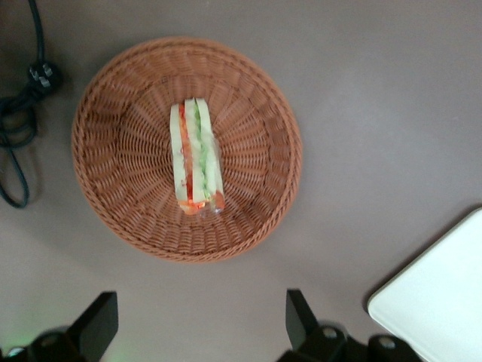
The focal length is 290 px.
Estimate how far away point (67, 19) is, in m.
0.37
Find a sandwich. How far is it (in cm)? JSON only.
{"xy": [197, 158], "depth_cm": 32.3}
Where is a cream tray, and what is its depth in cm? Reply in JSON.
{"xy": [437, 295], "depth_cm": 48.9}
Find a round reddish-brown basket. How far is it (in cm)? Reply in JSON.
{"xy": [121, 151], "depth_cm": 40.8}
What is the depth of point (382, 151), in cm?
41.8
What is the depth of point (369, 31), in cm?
37.1
